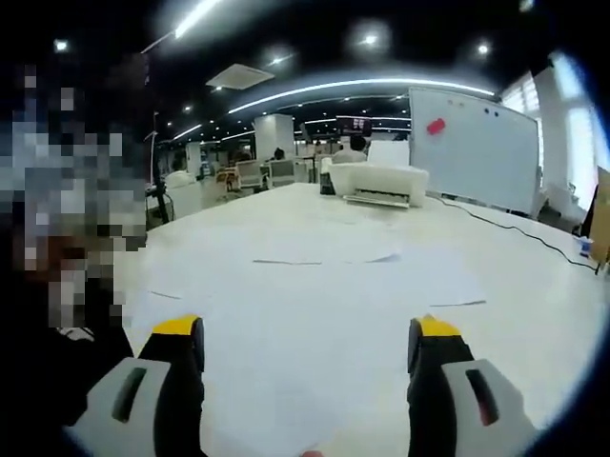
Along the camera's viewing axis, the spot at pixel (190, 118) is 163.9 inches out.
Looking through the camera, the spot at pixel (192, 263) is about 14.7 inches away.
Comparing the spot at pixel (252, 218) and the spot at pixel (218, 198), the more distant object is the spot at pixel (218, 198).
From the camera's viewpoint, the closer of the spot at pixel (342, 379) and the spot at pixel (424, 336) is the spot at pixel (424, 336).
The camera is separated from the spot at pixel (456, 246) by 15.4 inches.
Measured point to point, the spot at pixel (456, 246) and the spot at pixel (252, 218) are 23.8 inches apart.
